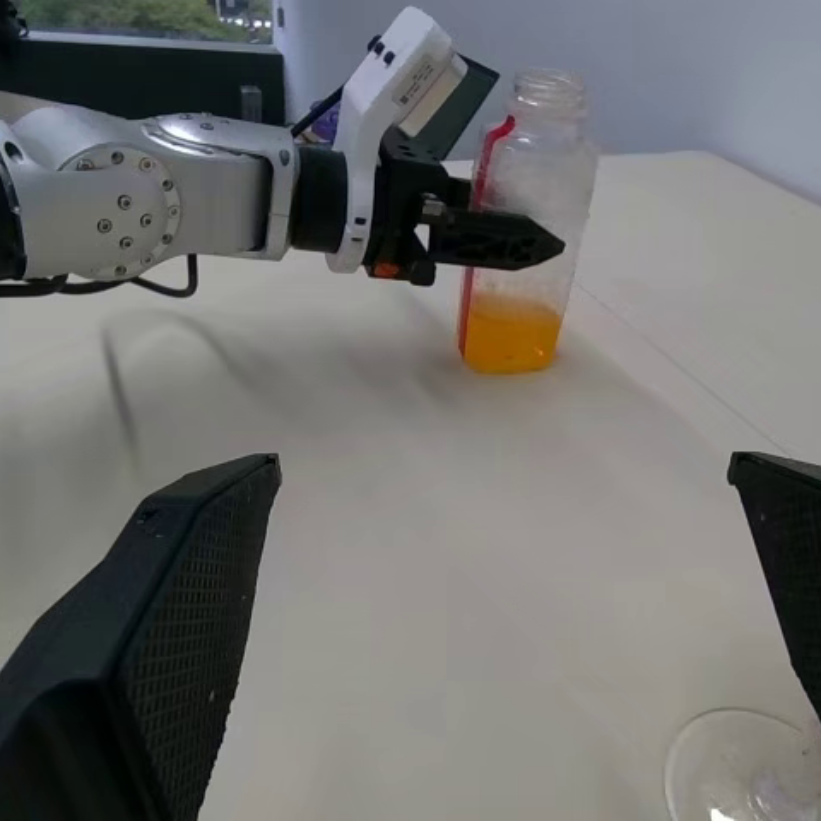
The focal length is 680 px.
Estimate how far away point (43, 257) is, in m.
0.26
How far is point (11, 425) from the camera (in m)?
0.31
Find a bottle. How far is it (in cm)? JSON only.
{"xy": [536, 166], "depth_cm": 32.5}
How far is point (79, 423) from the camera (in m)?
0.31
